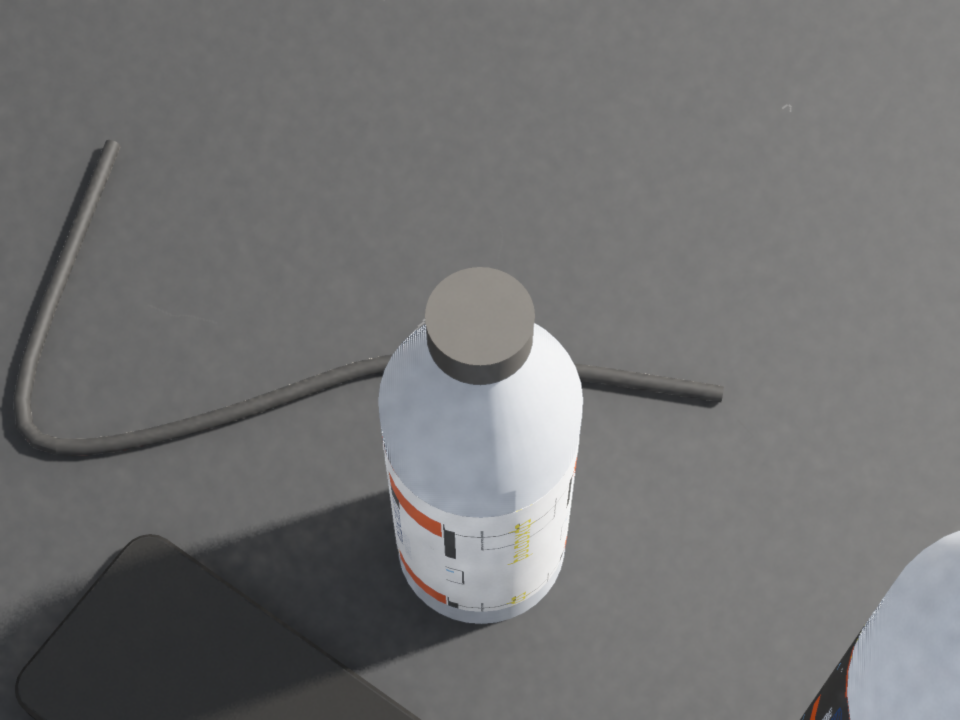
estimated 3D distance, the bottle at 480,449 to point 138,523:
20 cm
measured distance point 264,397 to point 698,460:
17 cm
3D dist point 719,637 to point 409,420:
18 cm
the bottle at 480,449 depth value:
50 cm
